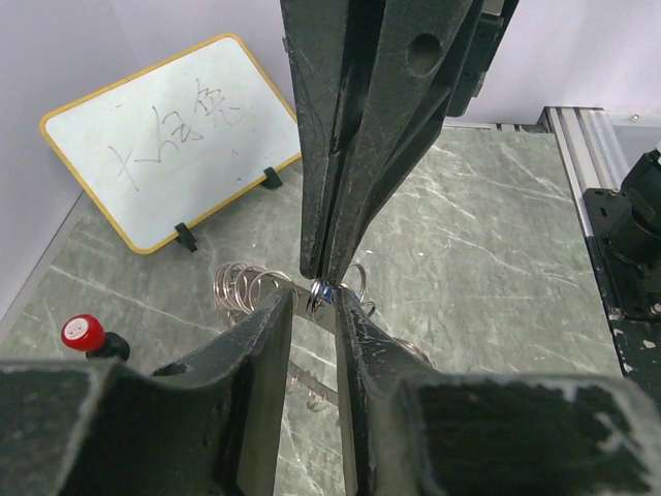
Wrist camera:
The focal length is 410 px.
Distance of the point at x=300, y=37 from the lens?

Approximately 104 millimeters.

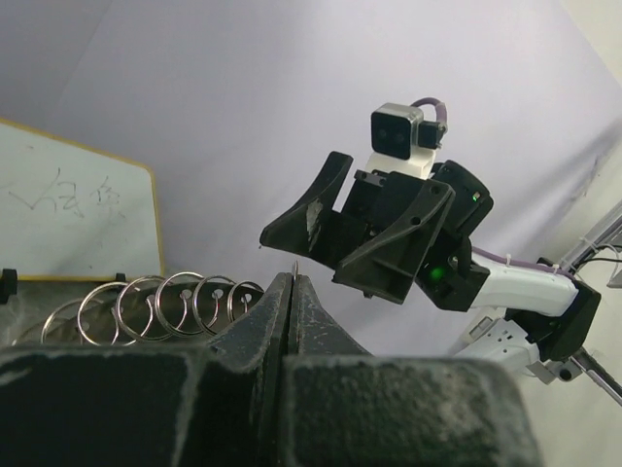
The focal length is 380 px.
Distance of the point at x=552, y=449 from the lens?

Approximately 1258 millimeters.

